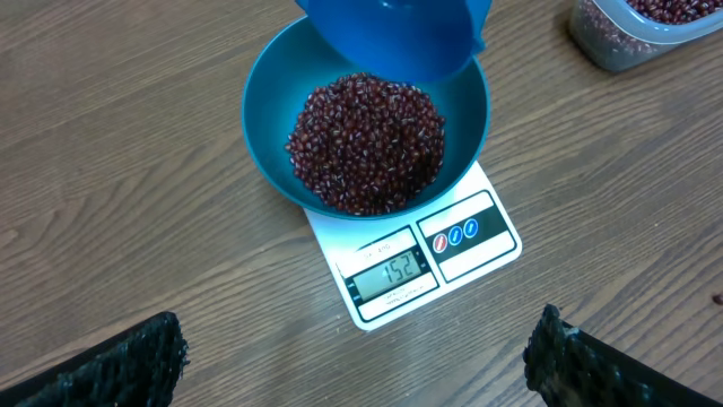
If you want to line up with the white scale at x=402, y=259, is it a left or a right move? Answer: My answer: right.
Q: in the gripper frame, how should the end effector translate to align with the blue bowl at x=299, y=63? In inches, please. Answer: Adjust 2.0 in left and 1.7 in up.
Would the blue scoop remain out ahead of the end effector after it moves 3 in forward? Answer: Yes.
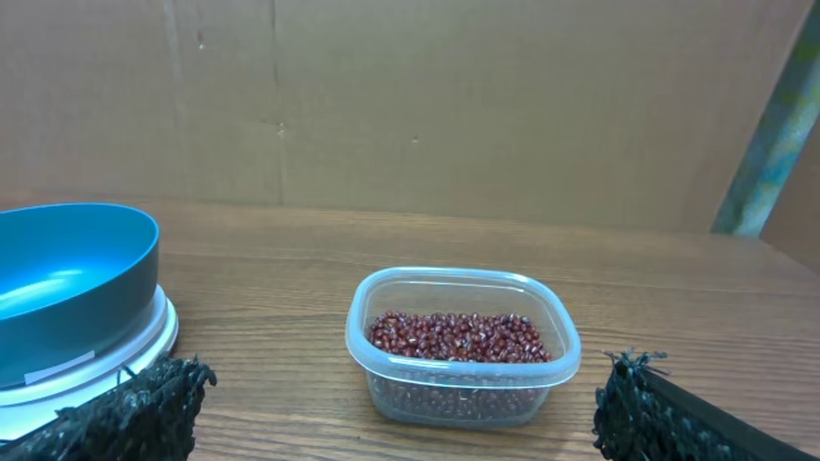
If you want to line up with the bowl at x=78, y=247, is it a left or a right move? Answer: My answer: left.
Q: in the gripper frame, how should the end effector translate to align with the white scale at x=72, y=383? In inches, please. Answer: Adjust 8.5 in left and 5.1 in down.
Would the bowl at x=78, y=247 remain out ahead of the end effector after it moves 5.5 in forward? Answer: Yes.
